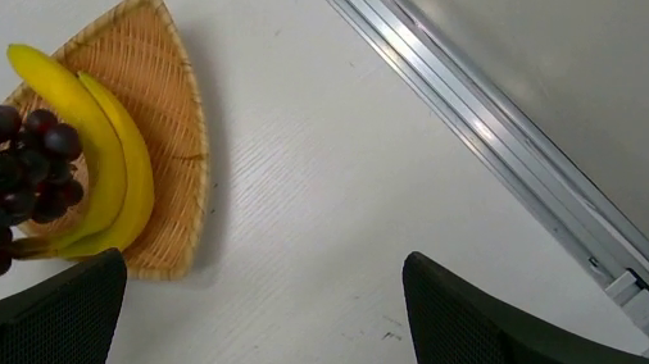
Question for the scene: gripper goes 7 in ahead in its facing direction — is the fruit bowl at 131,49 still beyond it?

yes

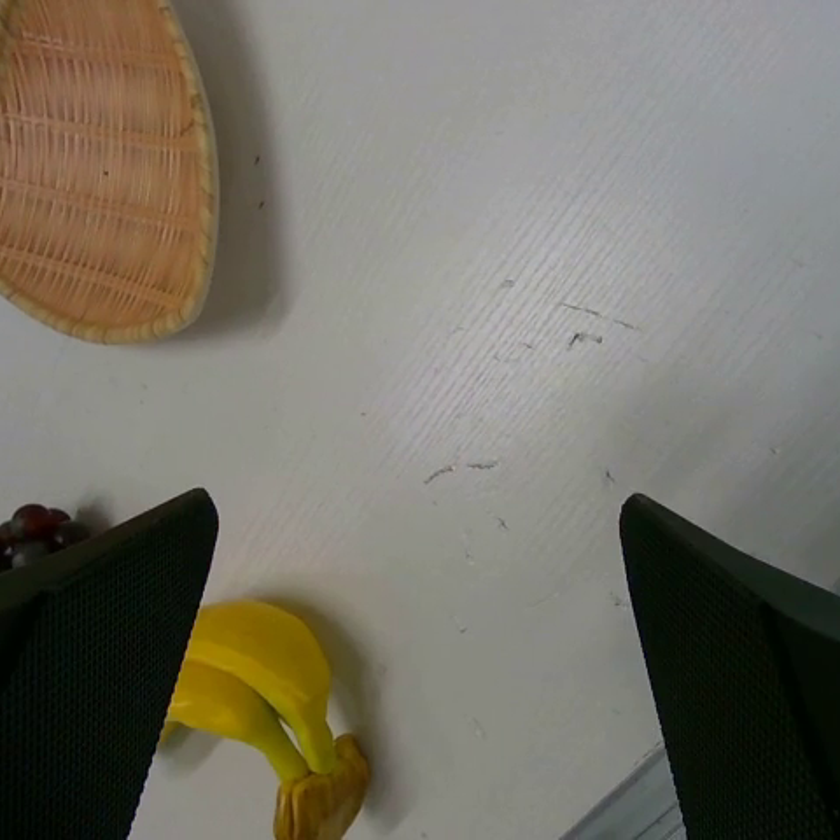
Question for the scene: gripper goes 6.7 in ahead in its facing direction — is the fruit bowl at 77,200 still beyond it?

yes

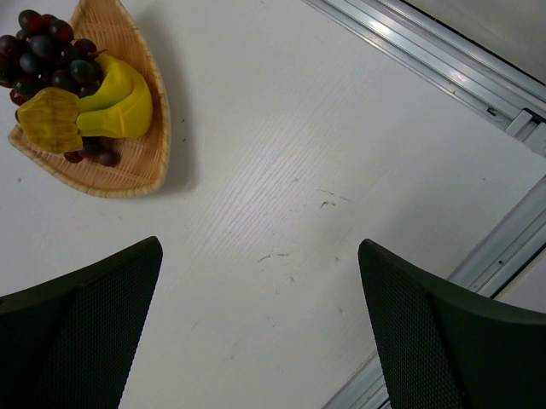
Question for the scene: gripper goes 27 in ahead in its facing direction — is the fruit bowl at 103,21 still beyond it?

no

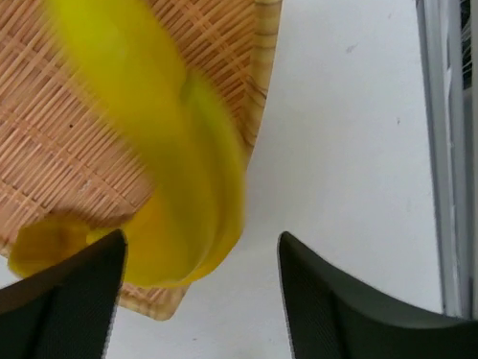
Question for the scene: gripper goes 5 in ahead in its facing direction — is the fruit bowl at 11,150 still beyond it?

no

